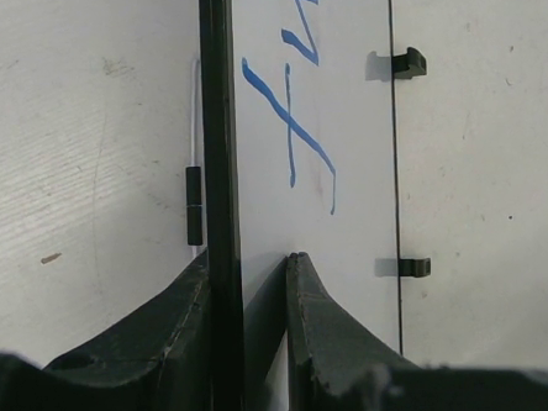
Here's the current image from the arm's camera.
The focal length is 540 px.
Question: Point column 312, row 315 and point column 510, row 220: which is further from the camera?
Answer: point column 510, row 220

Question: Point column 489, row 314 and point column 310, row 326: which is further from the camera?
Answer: point column 489, row 314

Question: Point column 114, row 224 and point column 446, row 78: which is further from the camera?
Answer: point column 446, row 78

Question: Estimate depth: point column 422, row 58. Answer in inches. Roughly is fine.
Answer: around 16 inches

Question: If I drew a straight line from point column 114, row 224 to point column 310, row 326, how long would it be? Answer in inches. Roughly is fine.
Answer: around 11 inches

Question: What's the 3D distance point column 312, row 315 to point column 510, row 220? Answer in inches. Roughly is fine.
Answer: around 16 inches

